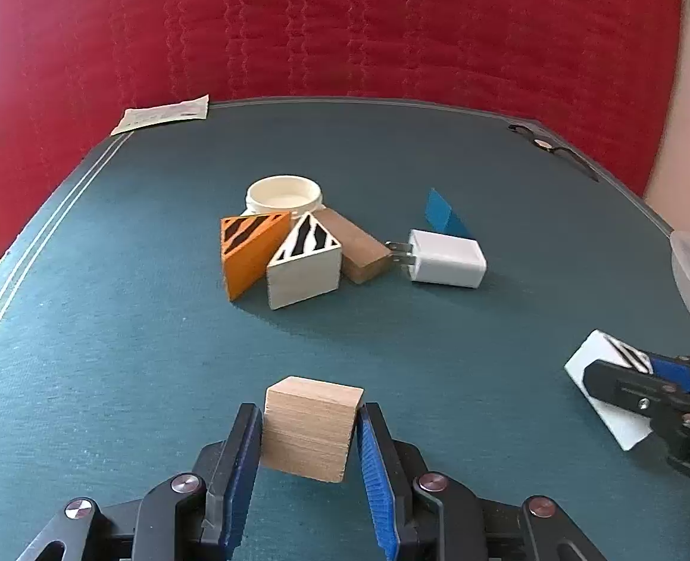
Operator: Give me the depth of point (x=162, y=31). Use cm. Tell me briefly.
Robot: The camera is separated from point (x=162, y=31) by 45.4 centimetres.
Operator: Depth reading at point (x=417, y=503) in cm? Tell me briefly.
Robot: The image puts point (x=417, y=503) at a depth of 7.4 centimetres.
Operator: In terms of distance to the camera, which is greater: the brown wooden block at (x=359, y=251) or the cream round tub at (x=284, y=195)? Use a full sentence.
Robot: Ranking the brown wooden block at (x=359, y=251) and the cream round tub at (x=284, y=195) by depth, the farther comes out as the cream round tub.
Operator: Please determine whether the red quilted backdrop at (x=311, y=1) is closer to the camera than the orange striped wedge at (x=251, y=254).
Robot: no
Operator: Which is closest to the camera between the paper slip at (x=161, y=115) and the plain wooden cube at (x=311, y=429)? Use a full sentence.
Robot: Of the plain wooden cube at (x=311, y=429) and the paper slip at (x=161, y=115), the one nearer the lens is the plain wooden cube.
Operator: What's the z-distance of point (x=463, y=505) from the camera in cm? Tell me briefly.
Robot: The image puts point (x=463, y=505) at a depth of 6.8 centimetres.
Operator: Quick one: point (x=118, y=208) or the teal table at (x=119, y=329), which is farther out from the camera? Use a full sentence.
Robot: Comparing how far the teal table at (x=119, y=329) and point (x=118, y=208) are from the camera, the farther is point (x=118, y=208).
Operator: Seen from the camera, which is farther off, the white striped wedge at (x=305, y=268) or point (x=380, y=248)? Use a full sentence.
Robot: Of the white striped wedge at (x=305, y=268) and point (x=380, y=248), the more remote from the camera is point (x=380, y=248).
